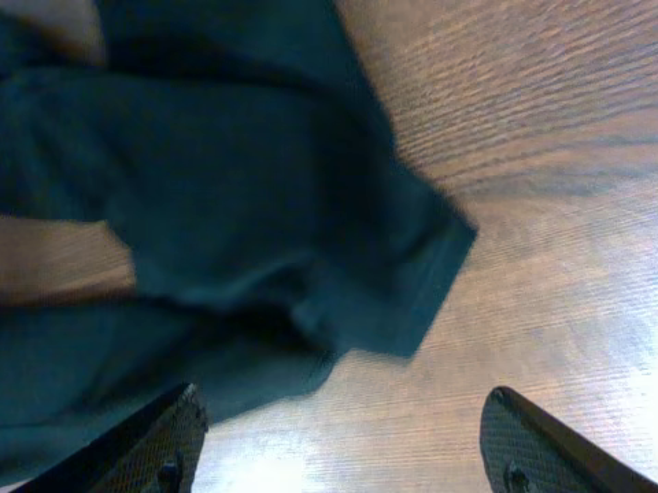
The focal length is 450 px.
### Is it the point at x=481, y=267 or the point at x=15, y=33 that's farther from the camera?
point at x=15, y=33

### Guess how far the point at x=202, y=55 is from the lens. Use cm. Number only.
18.8

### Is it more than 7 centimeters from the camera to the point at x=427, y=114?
Yes

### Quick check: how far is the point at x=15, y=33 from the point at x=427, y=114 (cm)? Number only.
20.9

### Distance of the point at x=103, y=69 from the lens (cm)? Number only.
20.9

